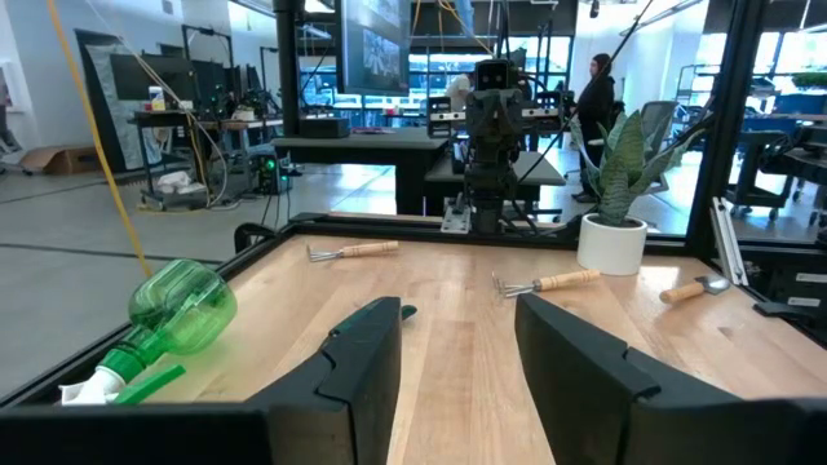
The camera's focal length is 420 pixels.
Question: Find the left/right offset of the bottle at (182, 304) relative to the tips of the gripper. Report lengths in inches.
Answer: left: 9.2

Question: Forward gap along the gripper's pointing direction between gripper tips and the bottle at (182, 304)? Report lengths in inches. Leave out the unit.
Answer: 10.0

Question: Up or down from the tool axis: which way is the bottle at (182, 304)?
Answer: down

